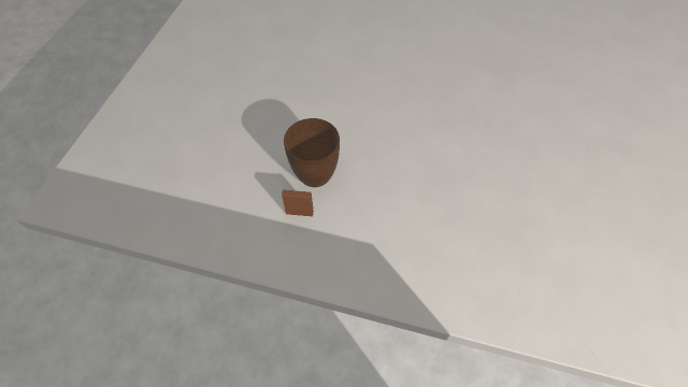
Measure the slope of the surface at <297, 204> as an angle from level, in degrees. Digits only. 90
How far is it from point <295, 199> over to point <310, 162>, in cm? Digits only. 5.7
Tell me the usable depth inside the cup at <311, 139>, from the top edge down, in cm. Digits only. 8.3
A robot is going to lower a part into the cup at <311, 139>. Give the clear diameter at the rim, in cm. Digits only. 7.7
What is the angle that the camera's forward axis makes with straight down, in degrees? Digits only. 33
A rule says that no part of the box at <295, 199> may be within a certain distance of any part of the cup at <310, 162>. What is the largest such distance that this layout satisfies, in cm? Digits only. 3.0
